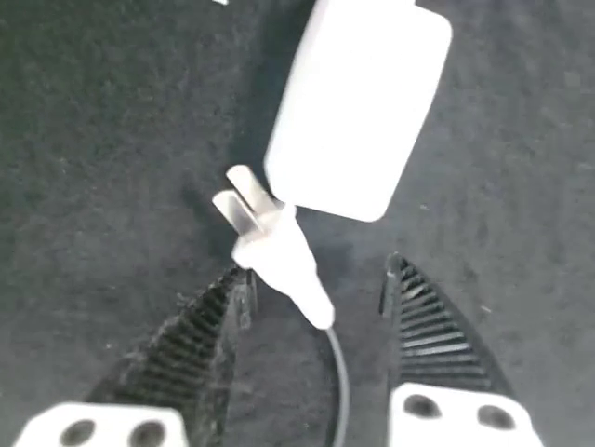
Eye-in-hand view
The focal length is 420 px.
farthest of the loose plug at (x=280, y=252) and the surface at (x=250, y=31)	the loose plug at (x=280, y=252)
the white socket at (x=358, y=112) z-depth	10.2 cm
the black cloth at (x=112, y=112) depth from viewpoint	10.4 cm
